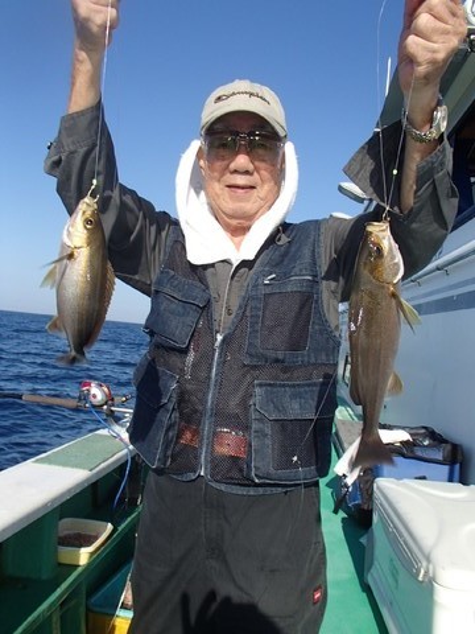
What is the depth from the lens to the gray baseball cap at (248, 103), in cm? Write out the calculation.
Edge pixels: (201, 112), (285, 115)
Actual size parallel to the image plane ~ 16.3 cm
Size in pixels = sqrt((285 - 201)**2 + (115 - 112)**2) = 84 px
Focal length ~ 510 px
Distance = focal length * actual size / size in pixels = 510 * 16.3 / 84 = 99.0 cm
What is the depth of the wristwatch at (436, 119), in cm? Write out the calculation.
Edge pixels: (405, 131), (448, 112)
Actual size parallel to the image plane ~ 7.2 cm
Size in pixels = sqrt((448 - 405)**2 + (131 - 112)**2) = 47 px
Distance = focal length * actual size / size in pixels = 510 * 7.2 / 47 = 78.1 cm
